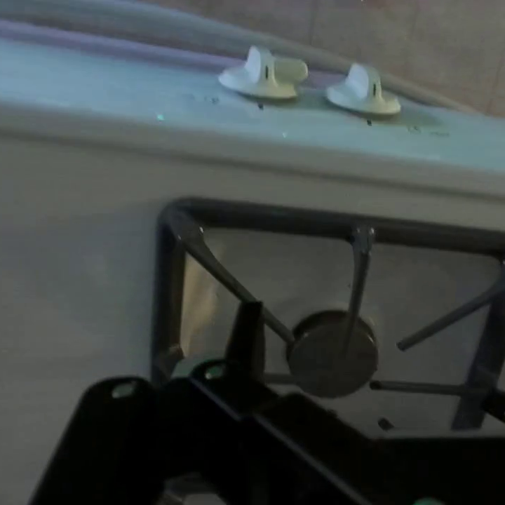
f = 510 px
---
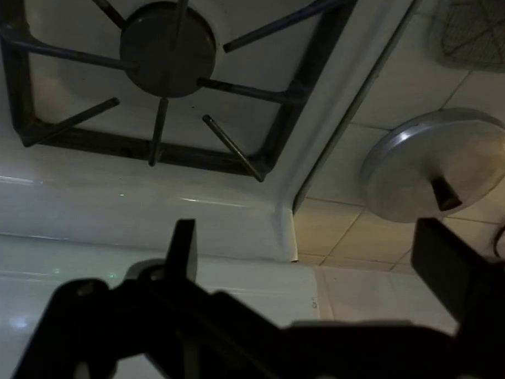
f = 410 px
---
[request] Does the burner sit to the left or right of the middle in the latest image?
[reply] left
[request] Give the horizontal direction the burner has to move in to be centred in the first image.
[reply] left
